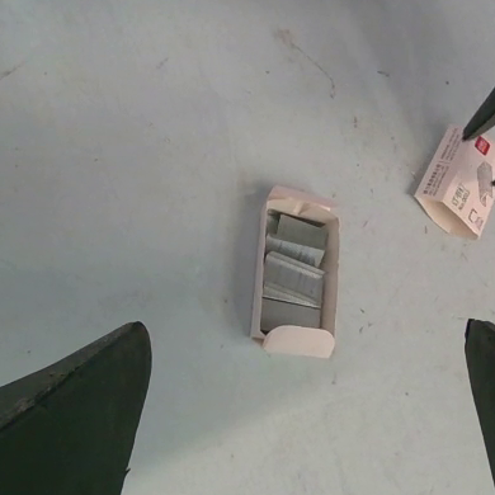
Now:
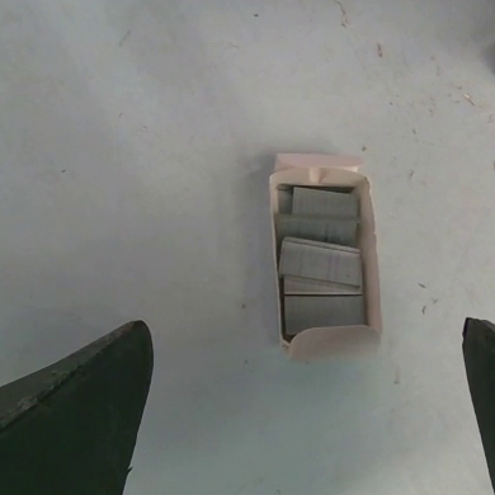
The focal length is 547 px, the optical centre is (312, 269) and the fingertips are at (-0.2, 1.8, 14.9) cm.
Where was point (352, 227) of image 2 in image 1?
[320, 254]
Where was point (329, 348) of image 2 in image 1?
[296, 343]
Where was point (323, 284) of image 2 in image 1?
[292, 294]
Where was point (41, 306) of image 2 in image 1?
[59, 267]
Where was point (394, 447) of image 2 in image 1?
[326, 434]
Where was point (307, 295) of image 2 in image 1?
[279, 300]
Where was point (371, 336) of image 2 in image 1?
[327, 341]
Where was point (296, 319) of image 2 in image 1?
[267, 318]
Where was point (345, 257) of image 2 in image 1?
[312, 276]
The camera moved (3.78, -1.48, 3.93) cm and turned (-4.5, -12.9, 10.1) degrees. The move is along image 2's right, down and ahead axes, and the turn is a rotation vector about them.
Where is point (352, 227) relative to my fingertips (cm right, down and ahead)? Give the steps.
Same point in image 1: (320, 254)
Lens distortion: small
With the camera's turn undone = (320, 254) rotated by (4.5, 12.9, -10.1) degrees = (439, 197)
Shift in x = 439 - 352 = 87 px
Pixels from centre = 439 - 312 = 127 px
Depth = (focal length * move right - pixels from centre * move ahead) / shift = (547 * 3.78 - 127 * 3.93) / 87 = (2067.66 - 499.11) / 87 = 1568.55 / 87 = 18.0 cm
Right of the camera = (x - centre x) * depth / focal length = (352 - 312) * 18.0 / 547 = 1.3 cm
Down from the camera = (y - centre y) * depth / focal length = (227 - 269) * 18.0 / 547 = -1.4 cm
From the fingertips = (right, down, depth) - fingertips = (1.3, -1.4, 18.0) - (-0.2, 1.8, 14.9) = (1.5, -3.2, 3.1) cm
Would the fingertips close on that exact spot? no
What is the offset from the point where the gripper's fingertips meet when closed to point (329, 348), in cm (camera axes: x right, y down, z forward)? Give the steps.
Same point in image 1: (296, 343)
Lens distortion: small
With the camera's turn undone = (296, 343) rotated by (4.5, 12.9, -10.1) degrees = (429, 291)
Shift in x = 429 - 329 = 100 px
Pixels from centre = 429 - 312 = 117 px
Depth = (focal length * move right - pixels from centre * move ahead) / shift = (547 * 3.78 - 117 * 3.93) / 100 = (2067.66 - 459.81) / 100 = 1607.85 / 100 = 16.1 cm
Right of the camera = (x - centre x) * depth / focal length = (329 - 312) * 16.1 / 547 = 0.5 cm
Down from the camera = (y - centre y) * depth / focal length = (348 - 269) * 16.1 / 547 = 2.3 cm
From the fingertips = (right, down, depth) - fingertips = (0.5, 2.3, 16.1) - (-0.2, 1.8, 14.9) = (0.7, 0.5, 1.2) cm
Would the fingertips close on that exact spot? maybe
